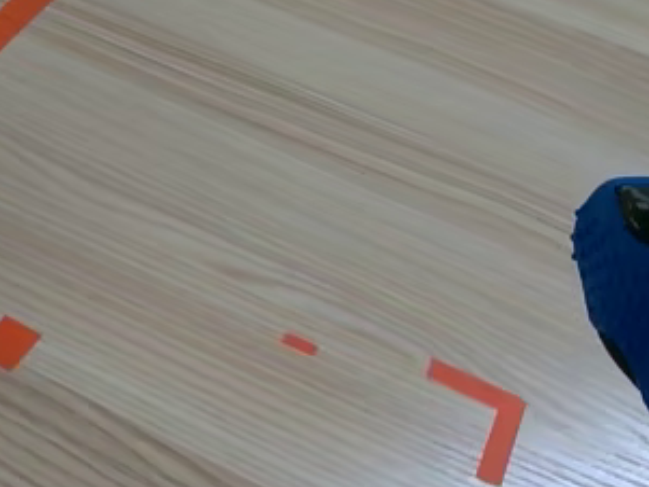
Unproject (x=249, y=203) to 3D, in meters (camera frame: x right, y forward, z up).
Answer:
(-0.036, 0.400, 0.019)

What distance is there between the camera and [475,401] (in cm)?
36.1

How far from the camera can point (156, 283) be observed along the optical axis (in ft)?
1.217

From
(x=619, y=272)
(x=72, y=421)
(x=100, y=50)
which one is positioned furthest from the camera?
(x=100, y=50)

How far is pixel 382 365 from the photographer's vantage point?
1.194ft

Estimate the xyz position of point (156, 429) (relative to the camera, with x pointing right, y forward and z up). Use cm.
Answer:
(-6.6, 33.7, -7.3)

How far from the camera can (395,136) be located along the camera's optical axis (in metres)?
0.432

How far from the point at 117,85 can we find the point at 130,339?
14.4 cm

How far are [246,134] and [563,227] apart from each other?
163mm

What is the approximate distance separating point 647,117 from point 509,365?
0.180m

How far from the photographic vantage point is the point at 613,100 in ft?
1.524

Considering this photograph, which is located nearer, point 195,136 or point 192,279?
point 192,279

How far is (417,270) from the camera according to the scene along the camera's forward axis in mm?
392

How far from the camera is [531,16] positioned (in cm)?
49.4

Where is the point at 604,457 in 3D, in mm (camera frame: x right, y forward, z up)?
(115, 354, -88)

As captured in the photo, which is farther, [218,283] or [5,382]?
[218,283]

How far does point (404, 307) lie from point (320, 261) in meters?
0.043

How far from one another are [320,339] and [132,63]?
18.2cm

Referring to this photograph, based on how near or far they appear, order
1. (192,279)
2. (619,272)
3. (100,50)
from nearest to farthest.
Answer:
(619,272)
(192,279)
(100,50)

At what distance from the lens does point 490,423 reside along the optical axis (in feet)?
1.168

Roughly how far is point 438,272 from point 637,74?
18.9 centimetres

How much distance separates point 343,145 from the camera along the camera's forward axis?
425mm

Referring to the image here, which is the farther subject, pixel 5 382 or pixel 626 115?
pixel 626 115
